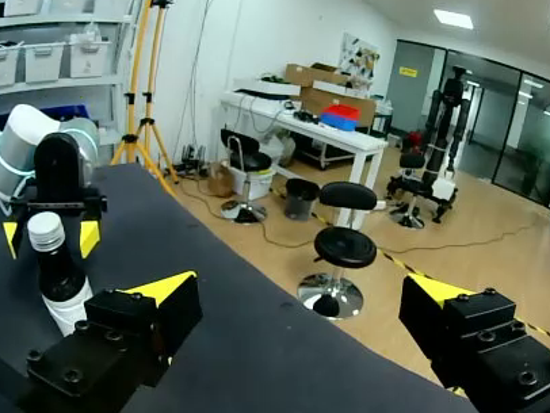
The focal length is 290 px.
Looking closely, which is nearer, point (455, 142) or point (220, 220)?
point (220, 220)

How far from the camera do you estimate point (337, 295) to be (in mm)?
1476

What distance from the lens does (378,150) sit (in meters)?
1.847

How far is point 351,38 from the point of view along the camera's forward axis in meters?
3.582

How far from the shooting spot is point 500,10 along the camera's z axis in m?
1.929

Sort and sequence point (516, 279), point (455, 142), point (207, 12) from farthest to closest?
point (455, 142), point (207, 12), point (516, 279)

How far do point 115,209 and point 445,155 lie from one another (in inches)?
115.49

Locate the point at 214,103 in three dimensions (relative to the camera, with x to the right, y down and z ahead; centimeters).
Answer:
(-61.9, -101.3, 268.3)

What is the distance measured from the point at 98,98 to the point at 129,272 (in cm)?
208.3

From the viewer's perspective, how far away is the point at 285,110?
2.160m

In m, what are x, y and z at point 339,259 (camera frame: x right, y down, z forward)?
(0.287, 0.241, 1.254)

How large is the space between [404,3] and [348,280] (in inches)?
152.88

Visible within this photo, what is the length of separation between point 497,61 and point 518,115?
3.309 ft

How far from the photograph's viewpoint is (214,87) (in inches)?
102.07

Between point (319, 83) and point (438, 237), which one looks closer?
point (438, 237)

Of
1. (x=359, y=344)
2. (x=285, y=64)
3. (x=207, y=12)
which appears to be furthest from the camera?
(x=285, y=64)

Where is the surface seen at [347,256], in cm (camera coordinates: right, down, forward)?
(32.8, 23.3, 126.7)

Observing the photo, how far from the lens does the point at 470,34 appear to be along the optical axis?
3168 millimetres

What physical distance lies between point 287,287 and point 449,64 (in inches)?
192.37

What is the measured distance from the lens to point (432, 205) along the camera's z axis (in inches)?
113.08

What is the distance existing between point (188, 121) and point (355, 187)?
186.2 cm

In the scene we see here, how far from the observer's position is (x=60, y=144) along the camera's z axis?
0.909ft

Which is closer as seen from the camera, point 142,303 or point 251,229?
point 142,303
